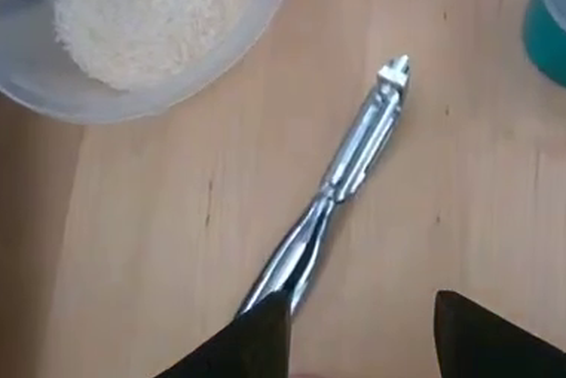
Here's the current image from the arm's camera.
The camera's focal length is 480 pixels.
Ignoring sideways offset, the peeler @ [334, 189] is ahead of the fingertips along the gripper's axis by 9.8 centimetres.
